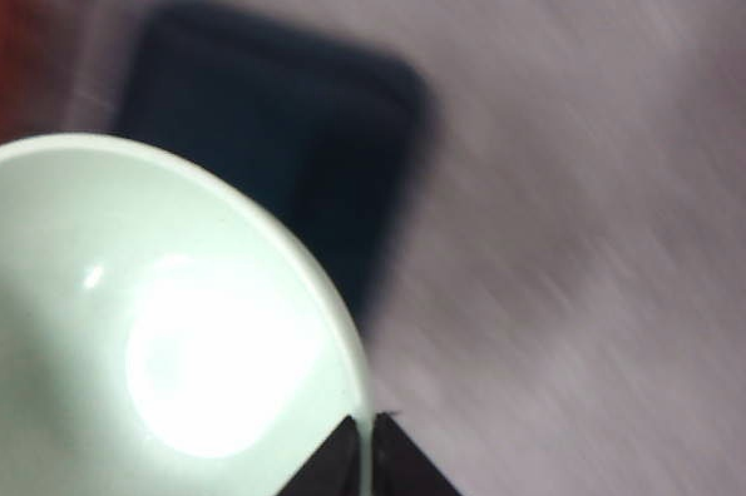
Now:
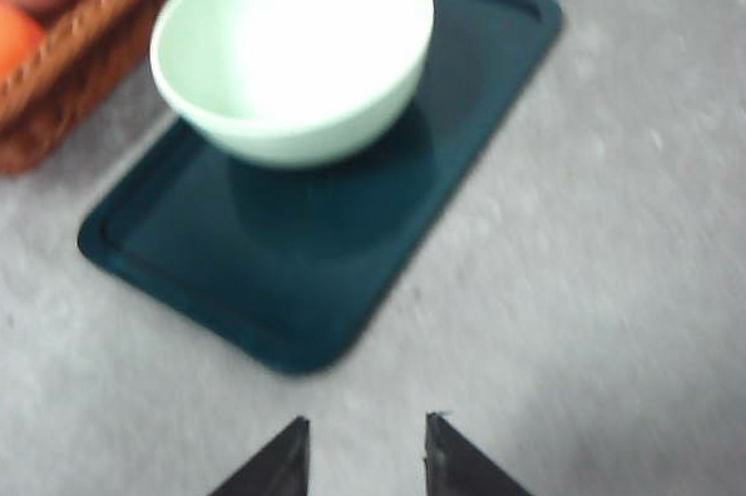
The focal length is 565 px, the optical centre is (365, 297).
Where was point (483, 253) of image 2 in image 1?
hidden
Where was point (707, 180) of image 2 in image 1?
[621, 361]
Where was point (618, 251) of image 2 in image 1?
[524, 455]
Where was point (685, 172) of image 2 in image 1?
[597, 350]
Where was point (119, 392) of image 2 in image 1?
out of view
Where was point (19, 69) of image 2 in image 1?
out of view
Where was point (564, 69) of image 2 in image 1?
[461, 205]
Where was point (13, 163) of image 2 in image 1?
out of view
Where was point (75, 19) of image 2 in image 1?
out of view
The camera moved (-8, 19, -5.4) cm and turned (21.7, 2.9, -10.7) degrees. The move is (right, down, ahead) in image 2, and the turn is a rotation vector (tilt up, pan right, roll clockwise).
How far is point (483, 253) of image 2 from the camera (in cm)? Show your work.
Match in image 1: hidden, so can't triangulate
Estimated depth ~ 27.1 cm
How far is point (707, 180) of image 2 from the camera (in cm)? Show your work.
Match in image 1: (621, 361)
Lens distortion: small
Without the rotation = (621, 361) rotated by (-21.7, -2.9, 10.7) degrees = (581, 647)
Disparity in y = 647 - 180 = 467 px
Pixels from centre = 647 - 297 = 350 px
Depth = (focal length * move down - pixels from centre * move ahead) / disparity = (565 * 19 - 350 * (-5.4)) / 467 = (10735 - (-1890)) / 467 = 12625 / 467 = 27.0 cm
